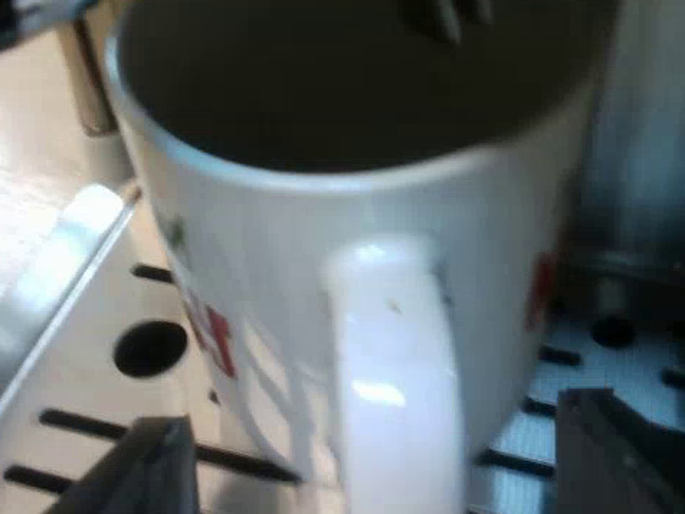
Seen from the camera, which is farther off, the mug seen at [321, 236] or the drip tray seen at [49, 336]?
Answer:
drip tray
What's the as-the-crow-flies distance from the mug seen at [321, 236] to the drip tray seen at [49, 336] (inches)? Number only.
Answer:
5.0
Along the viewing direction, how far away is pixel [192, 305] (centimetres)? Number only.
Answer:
16.7
